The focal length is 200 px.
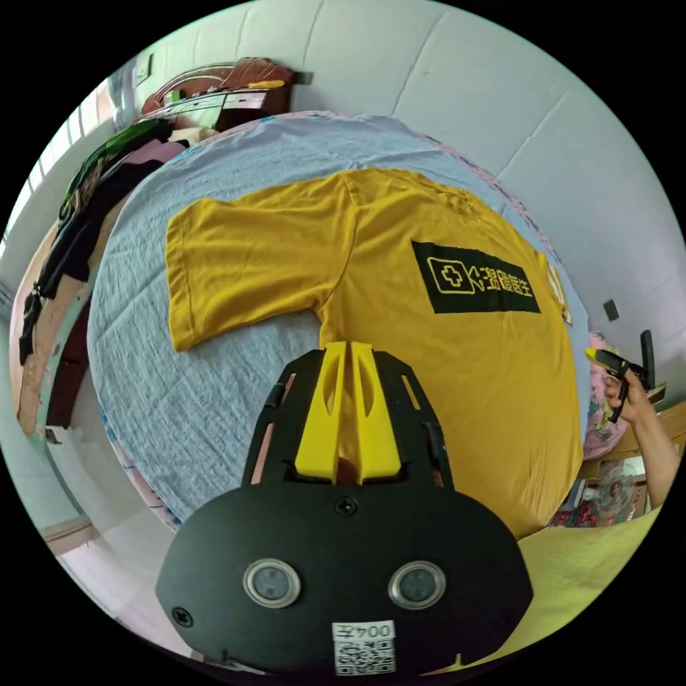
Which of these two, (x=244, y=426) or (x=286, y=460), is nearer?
(x=286, y=460)

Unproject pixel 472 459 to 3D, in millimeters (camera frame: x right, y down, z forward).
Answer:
(182, 159, 227)

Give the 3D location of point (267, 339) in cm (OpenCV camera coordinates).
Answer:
(-8.6, -1.0, 21.6)

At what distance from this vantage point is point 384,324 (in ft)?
0.817

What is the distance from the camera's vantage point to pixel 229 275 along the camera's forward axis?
0.221m

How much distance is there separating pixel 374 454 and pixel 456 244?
42.8cm

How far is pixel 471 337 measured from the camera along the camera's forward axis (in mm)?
281

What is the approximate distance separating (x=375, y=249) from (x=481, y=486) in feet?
1.300

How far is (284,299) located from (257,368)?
0.082m

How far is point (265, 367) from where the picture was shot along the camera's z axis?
207 mm

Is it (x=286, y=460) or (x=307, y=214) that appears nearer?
(x=286, y=460)

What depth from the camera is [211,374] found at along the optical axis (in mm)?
192

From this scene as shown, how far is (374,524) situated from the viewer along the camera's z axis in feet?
0.137

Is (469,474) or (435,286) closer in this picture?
(469,474)

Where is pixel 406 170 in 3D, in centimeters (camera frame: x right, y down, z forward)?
(16.3, -46.5, 39.1)

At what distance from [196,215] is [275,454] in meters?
0.361

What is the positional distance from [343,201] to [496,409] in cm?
43.3

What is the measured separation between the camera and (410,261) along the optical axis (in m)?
0.294

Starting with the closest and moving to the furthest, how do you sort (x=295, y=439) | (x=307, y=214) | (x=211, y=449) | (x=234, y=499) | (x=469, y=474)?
(x=234, y=499)
(x=295, y=439)
(x=211, y=449)
(x=469, y=474)
(x=307, y=214)

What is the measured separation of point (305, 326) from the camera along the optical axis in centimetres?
22.9

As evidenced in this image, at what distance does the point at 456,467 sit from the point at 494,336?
22.7cm

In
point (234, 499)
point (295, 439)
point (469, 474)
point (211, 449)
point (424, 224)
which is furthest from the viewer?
point (424, 224)

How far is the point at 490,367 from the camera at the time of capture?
0.276 m
